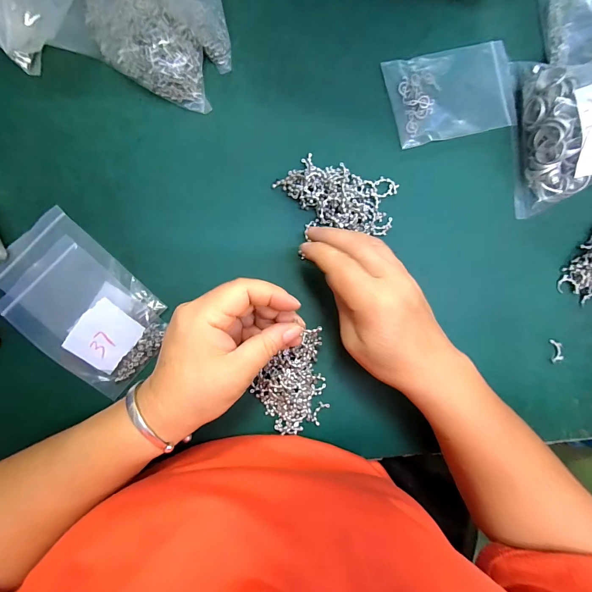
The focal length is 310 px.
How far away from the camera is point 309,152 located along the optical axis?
0.932 feet

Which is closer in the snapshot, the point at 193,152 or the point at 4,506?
the point at 4,506

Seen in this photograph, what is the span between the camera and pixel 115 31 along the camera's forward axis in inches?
9.95

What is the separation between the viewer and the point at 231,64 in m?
0.275

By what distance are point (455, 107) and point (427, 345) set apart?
0.230m

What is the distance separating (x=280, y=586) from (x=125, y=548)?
82 millimetres

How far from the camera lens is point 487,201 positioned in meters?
0.308

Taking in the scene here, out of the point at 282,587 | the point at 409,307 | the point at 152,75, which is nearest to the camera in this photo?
the point at 282,587

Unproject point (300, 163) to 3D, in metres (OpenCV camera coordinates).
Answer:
(0.004, -0.120, 0.284)

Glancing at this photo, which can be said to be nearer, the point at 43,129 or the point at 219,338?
the point at 219,338

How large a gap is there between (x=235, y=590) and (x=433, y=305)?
26.5 centimetres

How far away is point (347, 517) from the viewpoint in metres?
0.192

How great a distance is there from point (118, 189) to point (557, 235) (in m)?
0.411

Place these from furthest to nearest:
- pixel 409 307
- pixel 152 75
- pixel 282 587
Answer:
1. pixel 152 75
2. pixel 409 307
3. pixel 282 587

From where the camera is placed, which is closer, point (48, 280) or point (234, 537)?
point (234, 537)

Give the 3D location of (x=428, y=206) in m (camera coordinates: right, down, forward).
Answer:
(0.126, -0.085, 0.299)

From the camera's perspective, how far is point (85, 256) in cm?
26.2

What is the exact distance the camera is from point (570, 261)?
0.314 m

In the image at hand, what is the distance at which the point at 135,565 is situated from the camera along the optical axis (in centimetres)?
15.6

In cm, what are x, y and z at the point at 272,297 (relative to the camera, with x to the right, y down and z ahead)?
(-1.5, 0.1, 20.9)

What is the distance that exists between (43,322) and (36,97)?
185mm

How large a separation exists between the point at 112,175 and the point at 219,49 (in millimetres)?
140

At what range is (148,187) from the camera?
0.891 feet
